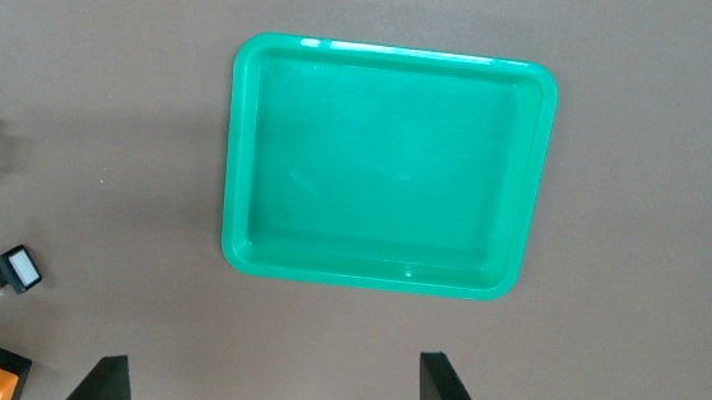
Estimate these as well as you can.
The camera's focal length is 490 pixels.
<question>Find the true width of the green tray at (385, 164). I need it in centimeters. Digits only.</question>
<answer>32.9</answer>
